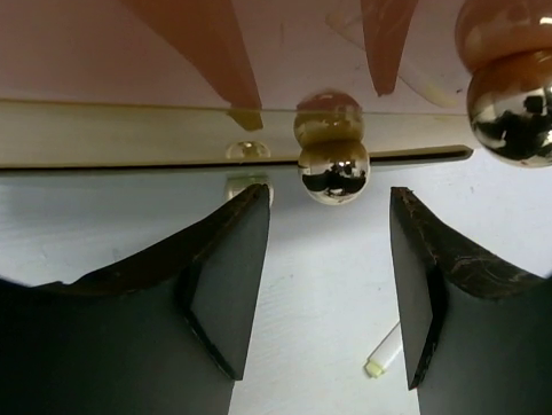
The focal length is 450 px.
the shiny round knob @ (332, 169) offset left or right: Right: 2 mm.
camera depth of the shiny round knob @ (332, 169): 136 mm.
